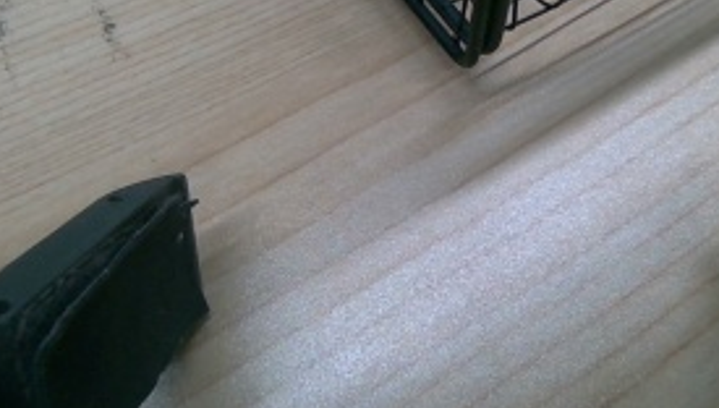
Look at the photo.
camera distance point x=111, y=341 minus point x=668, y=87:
-4.0 centimetres
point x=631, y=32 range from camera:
11.5 centimetres
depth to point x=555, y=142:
10.7 centimetres
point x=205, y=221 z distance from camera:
10.8 centimetres
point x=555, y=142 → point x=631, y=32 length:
3.3 centimetres
